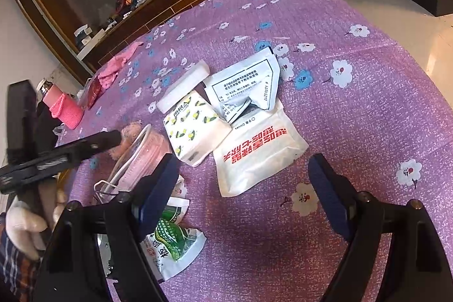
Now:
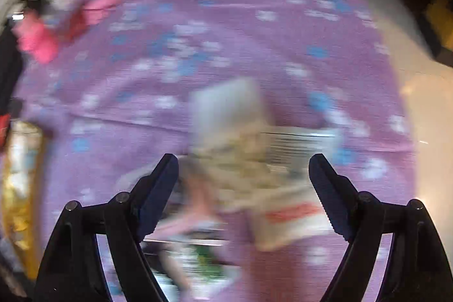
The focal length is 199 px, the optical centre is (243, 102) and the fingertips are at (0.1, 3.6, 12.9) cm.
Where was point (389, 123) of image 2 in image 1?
[347, 34]
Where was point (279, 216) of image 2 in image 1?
[238, 152]
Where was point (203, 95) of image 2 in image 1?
[173, 87]
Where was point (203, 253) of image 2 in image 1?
[167, 217]
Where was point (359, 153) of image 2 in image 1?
[316, 69]
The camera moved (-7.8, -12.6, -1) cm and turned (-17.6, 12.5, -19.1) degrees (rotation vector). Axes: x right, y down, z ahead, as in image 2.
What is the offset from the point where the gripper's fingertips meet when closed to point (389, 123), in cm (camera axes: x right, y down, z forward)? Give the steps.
In image 1: (347, 34)
Lens distortion: too large to triangulate
Depth: about 19.9 cm
Right of the camera: about 18.3 cm
Down from the camera: about 2.7 cm
Offset = (right, down, depth) - fingertips = (18.3, 2.7, 19.9) - (0.1, 3.6, 12.9) = (18.2, -0.9, 7.0) cm
If I closed now, would that point be between the fingertips? no
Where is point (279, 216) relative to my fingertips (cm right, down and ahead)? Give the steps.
In image 1: (238, 152)
Lens distortion: too large to triangulate
Depth: about 16.6 cm
Right of the camera: about 3.4 cm
Down from the camera: about 11.0 cm
Offset = (right, down, depth) - fingertips = (3.4, 11.0, 16.6) - (0.1, 3.6, 12.9) = (3.3, 7.4, 3.7) cm
If I closed now, would that point be between the fingertips? no
